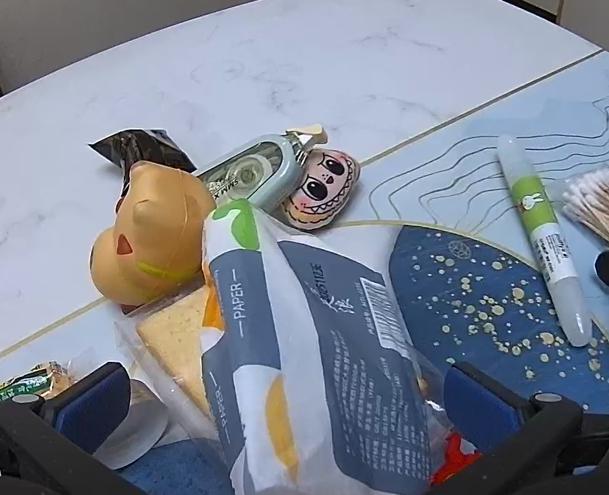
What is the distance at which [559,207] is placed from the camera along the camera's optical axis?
0.902 feet

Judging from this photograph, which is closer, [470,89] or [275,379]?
[275,379]

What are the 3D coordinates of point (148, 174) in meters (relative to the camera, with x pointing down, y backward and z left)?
(-0.031, -0.202, 0.066)

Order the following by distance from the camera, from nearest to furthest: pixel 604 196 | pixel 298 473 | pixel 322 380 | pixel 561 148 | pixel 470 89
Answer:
pixel 298 473 → pixel 322 380 → pixel 604 196 → pixel 561 148 → pixel 470 89

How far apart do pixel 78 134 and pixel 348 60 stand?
23.0cm

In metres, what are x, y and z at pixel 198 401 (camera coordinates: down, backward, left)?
(0.061, -0.186, 0.042)

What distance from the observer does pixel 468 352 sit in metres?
0.218

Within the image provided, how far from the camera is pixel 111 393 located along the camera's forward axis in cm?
11.6

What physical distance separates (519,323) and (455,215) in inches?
3.02

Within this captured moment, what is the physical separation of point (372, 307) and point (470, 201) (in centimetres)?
14.4

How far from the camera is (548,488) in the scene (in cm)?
6.0

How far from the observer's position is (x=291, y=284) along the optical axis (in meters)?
0.142

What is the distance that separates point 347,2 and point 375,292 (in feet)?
1.372

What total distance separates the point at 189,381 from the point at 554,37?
474 millimetres

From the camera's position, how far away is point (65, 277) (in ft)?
0.849

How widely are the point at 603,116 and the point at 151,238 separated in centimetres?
35.5

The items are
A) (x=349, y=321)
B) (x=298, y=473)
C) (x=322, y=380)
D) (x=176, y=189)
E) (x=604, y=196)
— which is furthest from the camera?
(x=604, y=196)

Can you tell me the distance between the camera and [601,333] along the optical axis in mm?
217

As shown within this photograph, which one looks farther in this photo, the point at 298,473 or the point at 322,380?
the point at 322,380

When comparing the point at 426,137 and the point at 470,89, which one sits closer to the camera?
the point at 426,137

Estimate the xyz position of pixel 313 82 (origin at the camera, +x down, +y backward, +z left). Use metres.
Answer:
(-0.130, -0.375, -0.008)

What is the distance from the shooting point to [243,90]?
0.373 metres

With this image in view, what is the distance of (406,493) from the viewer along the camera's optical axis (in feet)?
0.416
